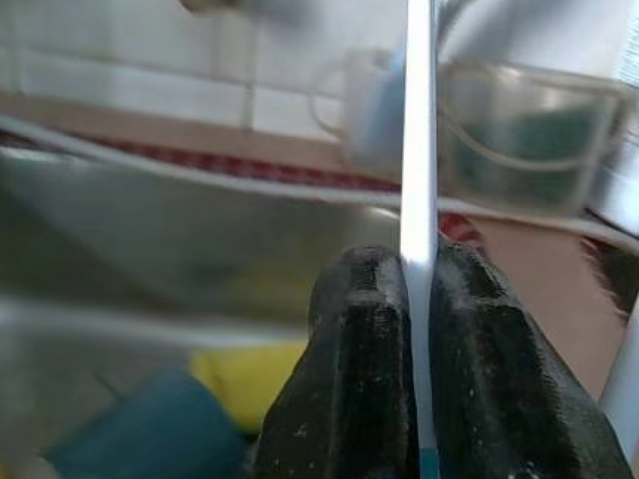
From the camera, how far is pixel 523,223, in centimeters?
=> Looks like 39.1 cm.
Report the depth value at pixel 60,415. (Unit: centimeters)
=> Roughly 43.1 cm.
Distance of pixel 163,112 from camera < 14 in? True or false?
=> False.
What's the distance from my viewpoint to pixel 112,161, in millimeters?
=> Roughly 426 mm.
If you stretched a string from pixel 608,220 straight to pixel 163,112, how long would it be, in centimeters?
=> It's about 35.5 cm.
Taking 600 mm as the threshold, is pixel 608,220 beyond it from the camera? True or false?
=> False.
